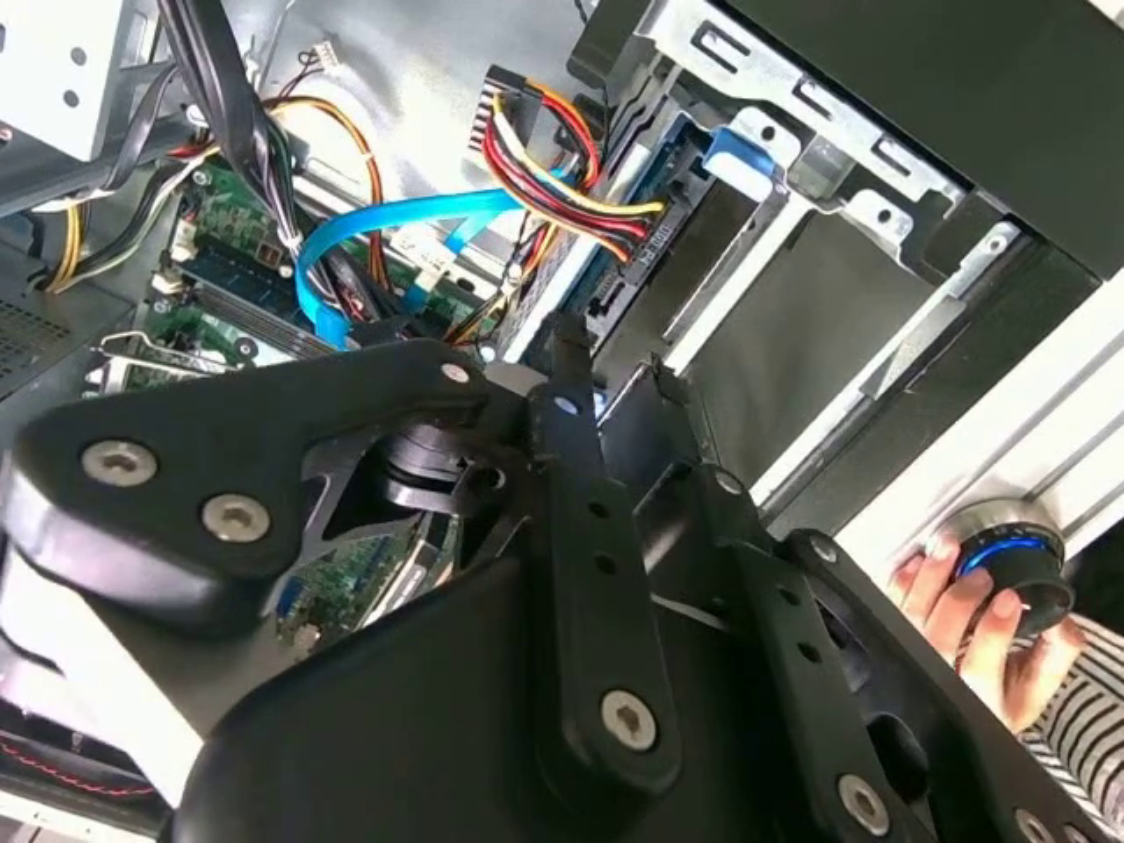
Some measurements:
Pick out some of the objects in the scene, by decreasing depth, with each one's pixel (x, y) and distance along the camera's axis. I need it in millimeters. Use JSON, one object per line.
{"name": "black cable bundle", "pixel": [136, 227], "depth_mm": 319}
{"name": "green circuit board", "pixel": [225, 215], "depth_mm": 319}
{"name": "blue flat cable", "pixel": [471, 227], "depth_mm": 278}
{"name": "black cable bundle", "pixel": [143, 123], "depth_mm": 228}
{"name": "black cable bundle", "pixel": [202, 43], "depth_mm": 182}
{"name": "blue flat cable", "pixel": [331, 325], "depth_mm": 173}

